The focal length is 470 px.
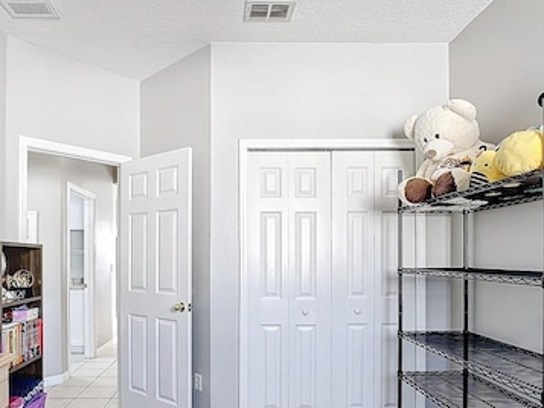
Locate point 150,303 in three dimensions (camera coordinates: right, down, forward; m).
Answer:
(-0.86, 0.70, 3.18)

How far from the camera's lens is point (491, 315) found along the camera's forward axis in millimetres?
2712

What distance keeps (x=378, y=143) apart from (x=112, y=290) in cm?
482

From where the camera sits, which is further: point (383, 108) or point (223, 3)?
point (383, 108)

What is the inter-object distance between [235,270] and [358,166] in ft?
3.48

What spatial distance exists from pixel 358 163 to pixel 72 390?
3196mm

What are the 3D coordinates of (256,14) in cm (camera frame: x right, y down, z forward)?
(-10, -108, 285)

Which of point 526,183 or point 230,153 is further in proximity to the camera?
point 230,153

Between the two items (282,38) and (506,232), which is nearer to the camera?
(506,232)

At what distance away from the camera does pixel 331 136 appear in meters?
3.20

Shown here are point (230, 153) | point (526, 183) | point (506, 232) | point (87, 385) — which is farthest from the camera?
point (87, 385)

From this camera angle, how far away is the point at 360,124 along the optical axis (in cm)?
323

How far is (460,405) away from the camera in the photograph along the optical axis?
2603mm

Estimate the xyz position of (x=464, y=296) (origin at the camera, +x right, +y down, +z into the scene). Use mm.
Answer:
(1115, 555, 2861)

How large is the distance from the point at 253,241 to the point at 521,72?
1.71 m

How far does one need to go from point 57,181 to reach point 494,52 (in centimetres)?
373

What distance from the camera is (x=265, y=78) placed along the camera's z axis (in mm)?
3181

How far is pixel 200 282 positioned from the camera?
3090 mm

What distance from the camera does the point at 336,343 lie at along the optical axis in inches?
122

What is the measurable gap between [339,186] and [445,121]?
81 centimetres

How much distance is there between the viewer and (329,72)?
127 inches

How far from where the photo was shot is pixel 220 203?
3069 millimetres

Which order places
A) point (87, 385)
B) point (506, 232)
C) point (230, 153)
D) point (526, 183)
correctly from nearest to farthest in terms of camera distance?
point (526, 183), point (506, 232), point (230, 153), point (87, 385)
